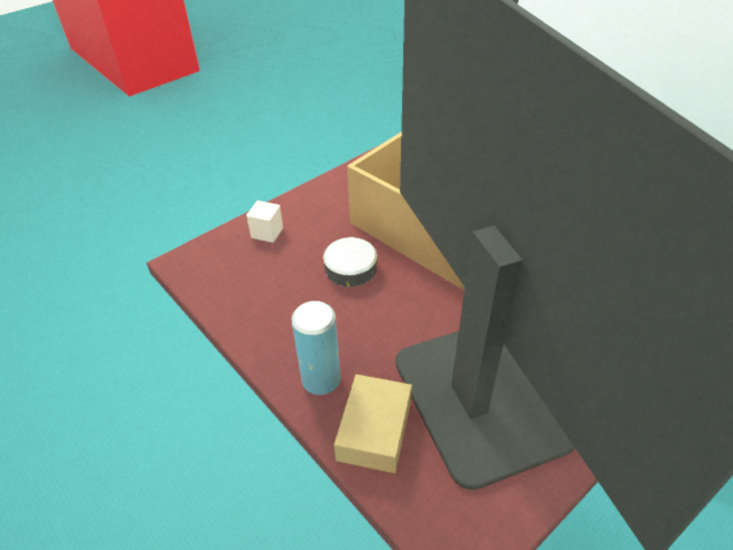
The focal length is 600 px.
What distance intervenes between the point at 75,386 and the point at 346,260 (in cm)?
142.1

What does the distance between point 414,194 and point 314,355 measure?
0.846ft

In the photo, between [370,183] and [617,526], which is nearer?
[370,183]

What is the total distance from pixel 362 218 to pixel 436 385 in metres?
0.345

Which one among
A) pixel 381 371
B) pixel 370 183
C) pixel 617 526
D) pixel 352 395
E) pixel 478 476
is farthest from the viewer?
pixel 617 526

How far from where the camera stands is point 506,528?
2.191 feet

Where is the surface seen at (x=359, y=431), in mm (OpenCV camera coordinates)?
(-9, 187, 714)

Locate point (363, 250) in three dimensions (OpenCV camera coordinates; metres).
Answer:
(-0.005, -0.039, 0.947)

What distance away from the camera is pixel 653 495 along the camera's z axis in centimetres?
47.4

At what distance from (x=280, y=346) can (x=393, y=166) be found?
0.393 meters

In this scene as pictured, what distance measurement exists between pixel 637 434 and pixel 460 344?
26.8 centimetres

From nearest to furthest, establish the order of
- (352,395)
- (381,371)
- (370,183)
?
1. (352,395)
2. (381,371)
3. (370,183)

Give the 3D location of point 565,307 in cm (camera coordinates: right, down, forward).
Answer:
(17.5, 2.9, 52.4)

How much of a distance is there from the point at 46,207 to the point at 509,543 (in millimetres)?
2576

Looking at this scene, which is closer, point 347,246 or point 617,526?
point 347,246

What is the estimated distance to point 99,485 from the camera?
170.1cm

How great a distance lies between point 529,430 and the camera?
74.3 cm

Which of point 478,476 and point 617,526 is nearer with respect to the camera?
point 478,476

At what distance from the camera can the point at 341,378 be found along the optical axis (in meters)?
0.816

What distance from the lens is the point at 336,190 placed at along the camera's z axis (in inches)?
43.99

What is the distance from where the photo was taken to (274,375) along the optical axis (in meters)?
0.822

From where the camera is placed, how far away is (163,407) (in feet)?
6.171

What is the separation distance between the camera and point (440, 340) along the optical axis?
84.6 centimetres
